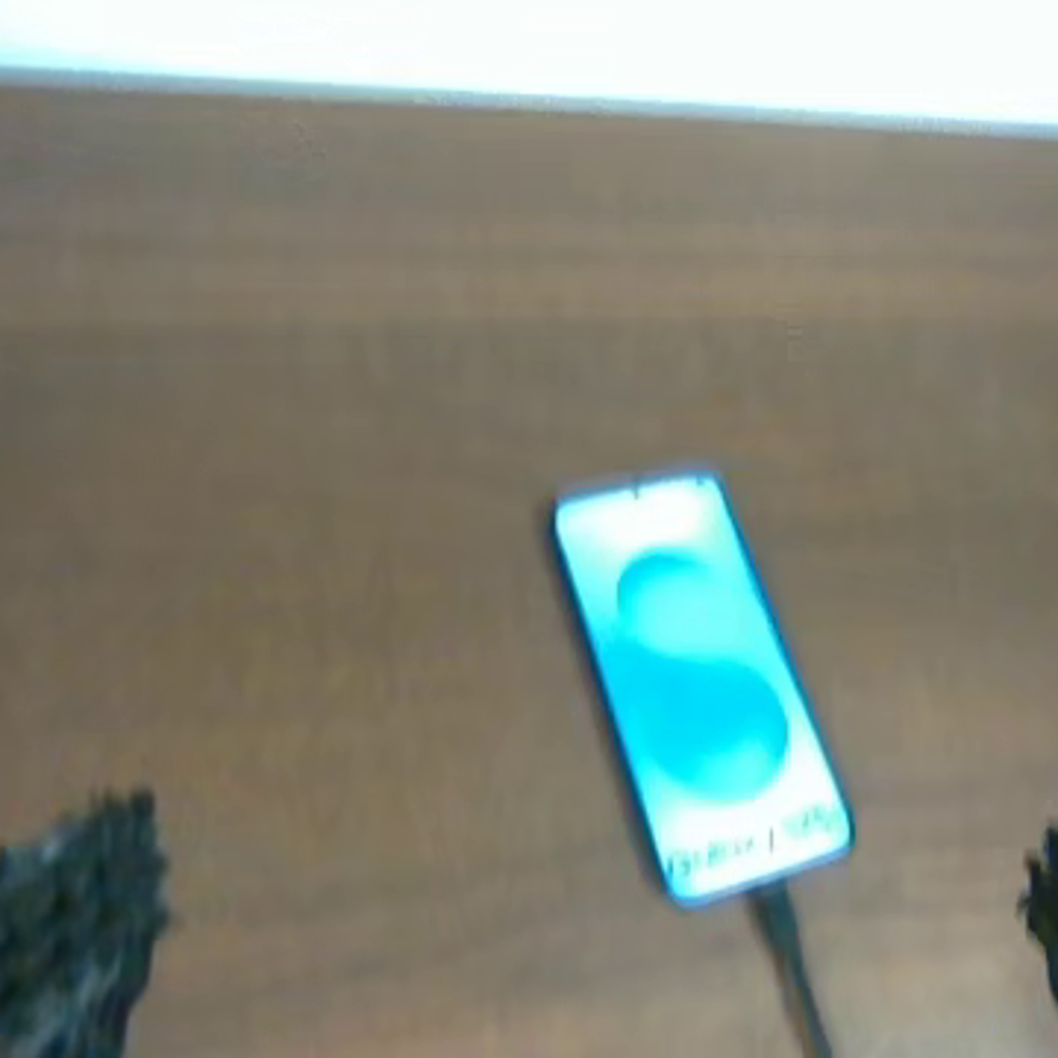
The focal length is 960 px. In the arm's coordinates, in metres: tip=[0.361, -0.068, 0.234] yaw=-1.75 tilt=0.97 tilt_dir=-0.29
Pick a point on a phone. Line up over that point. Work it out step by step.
Phone: pixel (703, 692)
Where the gripper would land: (483, 998)
Offset right in the picture ~ 0.074 m
Offset up in the picture ~ 0.105 m
Picture right, in the arm's axes = (cos(yaw), sin(yaw)) = (cos(-1.75), sin(-1.75)) = (-0.178, -0.984)
Picture up, in the arm's axes = (-sin(yaw), cos(yaw)) = (0.984, -0.178)
Move = offset right * picture right + offset up * picture up = 0.074 * (-0.178, -0.984) + 0.105 * (0.984, -0.178) = (0.090, -0.092) m
New position = tip + move = (0.361, -0.068) + (0.090, -0.092) = (0.451, -0.160) m
Distance to move = sqrt(0.090**2 + (-0.092)**2) = 0.129 m
Lined up before moving (within 0.02 m)? 0.129 >= 0.02, so no
